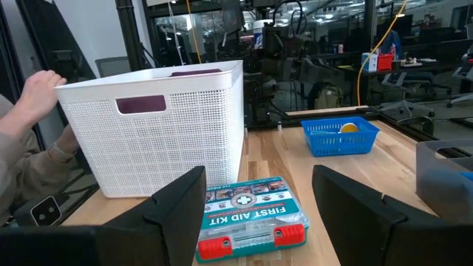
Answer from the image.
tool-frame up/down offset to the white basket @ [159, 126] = down by 7cm
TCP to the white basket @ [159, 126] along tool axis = 28cm
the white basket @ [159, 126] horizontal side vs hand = left
